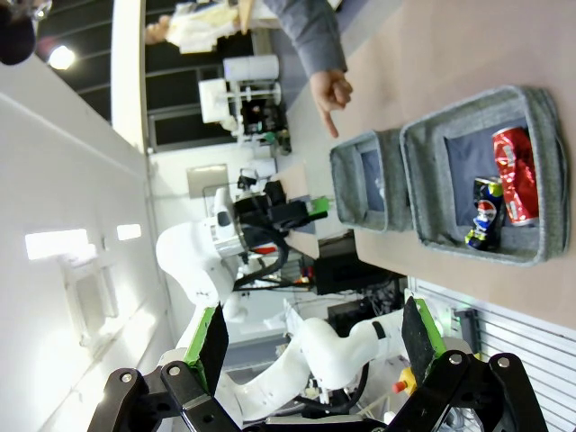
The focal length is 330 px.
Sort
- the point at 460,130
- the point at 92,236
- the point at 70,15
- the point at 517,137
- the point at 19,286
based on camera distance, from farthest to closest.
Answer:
1. the point at 70,15
2. the point at 92,236
3. the point at 19,286
4. the point at 460,130
5. the point at 517,137

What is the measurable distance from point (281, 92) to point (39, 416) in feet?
16.499

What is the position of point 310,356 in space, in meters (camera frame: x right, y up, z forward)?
(0.062, -0.334, 0.798)

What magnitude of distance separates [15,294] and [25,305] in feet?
0.378

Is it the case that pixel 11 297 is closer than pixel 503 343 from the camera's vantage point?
No

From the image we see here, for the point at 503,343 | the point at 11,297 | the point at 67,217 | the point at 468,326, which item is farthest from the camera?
the point at 67,217

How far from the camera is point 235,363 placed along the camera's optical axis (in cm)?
489.1

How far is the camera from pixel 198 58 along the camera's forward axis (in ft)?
19.779

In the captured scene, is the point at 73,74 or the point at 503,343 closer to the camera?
the point at 503,343

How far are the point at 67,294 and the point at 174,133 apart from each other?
4.466 meters

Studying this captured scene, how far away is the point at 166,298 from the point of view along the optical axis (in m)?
5.391

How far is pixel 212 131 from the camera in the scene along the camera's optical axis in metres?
6.056

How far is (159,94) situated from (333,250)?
5.585 meters

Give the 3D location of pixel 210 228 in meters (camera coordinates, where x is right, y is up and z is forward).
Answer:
(-0.136, -0.004, 0.585)

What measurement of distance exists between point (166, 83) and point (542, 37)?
22.377ft

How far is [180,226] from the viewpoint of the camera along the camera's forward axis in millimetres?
614

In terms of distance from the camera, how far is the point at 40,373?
148.2cm

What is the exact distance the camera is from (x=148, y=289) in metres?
4.543

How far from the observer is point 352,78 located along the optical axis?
0.855 metres

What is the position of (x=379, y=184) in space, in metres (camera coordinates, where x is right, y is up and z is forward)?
(0.241, 0.105, 0.825)

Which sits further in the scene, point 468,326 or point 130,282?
point 130,282

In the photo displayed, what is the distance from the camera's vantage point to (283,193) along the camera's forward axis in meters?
2.504

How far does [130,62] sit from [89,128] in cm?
305.5
